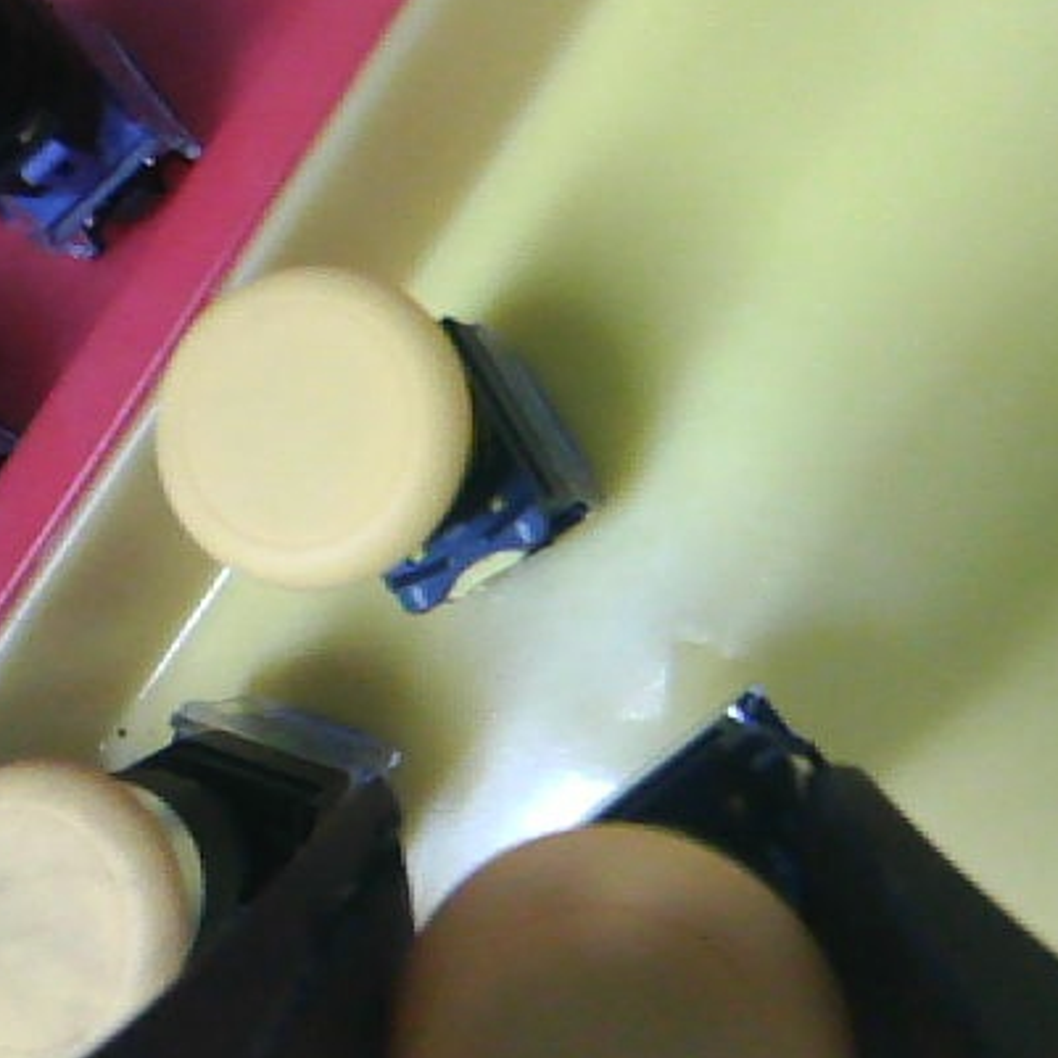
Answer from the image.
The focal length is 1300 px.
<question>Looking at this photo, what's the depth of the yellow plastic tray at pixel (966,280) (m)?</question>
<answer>~0.212 metres</answer>
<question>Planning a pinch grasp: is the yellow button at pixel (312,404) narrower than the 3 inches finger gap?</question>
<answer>yes</answer>
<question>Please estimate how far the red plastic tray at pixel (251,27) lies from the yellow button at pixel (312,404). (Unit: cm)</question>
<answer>~11.8 centimetres</answer>
